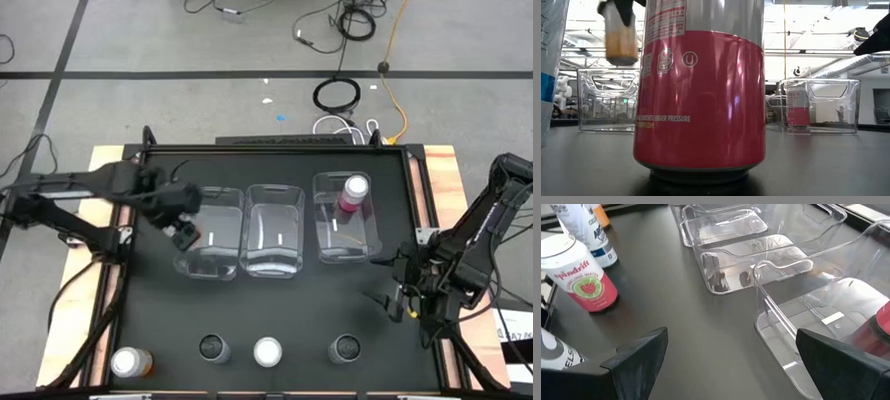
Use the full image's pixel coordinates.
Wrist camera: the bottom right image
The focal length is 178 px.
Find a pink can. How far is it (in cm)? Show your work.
Position in the image: (588, 275)
Opposite edges: (561, 288), (592, 256)
Apparent span = √((592 - 561)² + (288 - 256)²) = 45 px
True span ≈ 6.6 cm
Depth = focal length · true span / apparent span = 178 · 6.6 / 45 = 26.1 cm
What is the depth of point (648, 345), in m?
0.08
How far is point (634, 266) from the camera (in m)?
0.41
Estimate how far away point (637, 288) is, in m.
0.36
